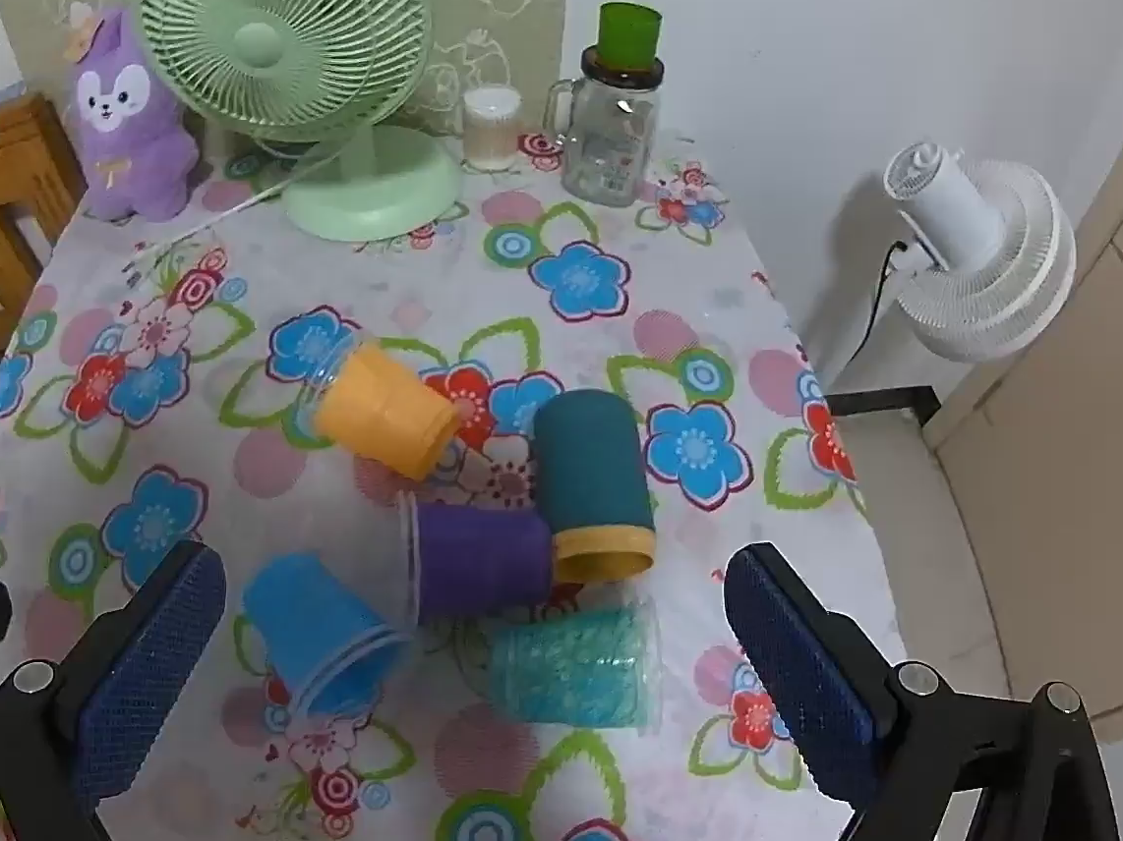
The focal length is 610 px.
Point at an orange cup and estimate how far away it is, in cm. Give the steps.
Position in the image: (365, 401)
Edge pixels: (350, 449), (411, 371)
Size in the image = √((411 - 350)² + (449 - 371)²) = 99 px
Real size ≈ 6.1 cm
Distance = focal length × real size / size in the image = 610 × 6.1 / 99 = 37.6 cm
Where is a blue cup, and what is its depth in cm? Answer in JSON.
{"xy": [331, 649], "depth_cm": 25.9}
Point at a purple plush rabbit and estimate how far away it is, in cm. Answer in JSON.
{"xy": [141, 157], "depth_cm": 49.7}
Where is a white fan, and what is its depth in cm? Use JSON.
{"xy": [971, 237], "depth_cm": 52.7}
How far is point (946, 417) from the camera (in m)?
1.119
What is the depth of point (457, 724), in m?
0.296
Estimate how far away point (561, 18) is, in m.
0.529
